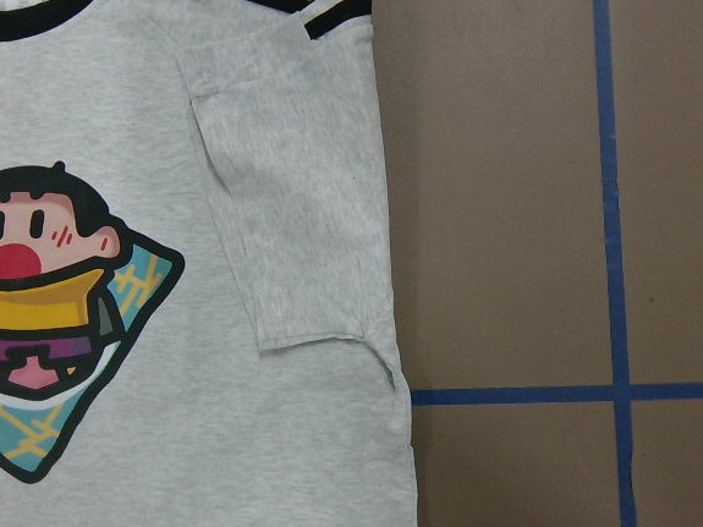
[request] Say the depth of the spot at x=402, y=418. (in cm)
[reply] Its depth is about 35 cm.
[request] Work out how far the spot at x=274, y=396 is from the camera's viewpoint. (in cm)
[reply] Looks like 37 cm.
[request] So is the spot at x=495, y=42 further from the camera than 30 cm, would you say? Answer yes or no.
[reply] Yes.
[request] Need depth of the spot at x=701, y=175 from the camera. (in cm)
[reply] Roughly 35 cm.
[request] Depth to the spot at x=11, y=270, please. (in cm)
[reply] Somewhere near 39 cm.
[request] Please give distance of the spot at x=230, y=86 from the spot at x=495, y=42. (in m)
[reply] The distance is about 0.18 m.
